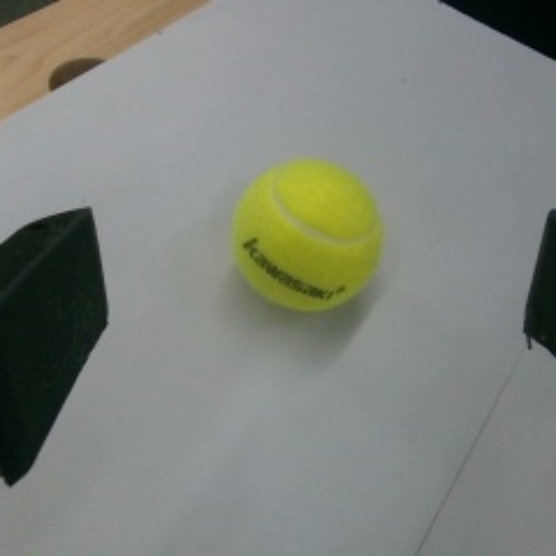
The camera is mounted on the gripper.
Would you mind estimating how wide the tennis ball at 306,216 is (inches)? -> About 2.4 in, judging by the image.
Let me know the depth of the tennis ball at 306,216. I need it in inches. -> I'd say 7.6 in.
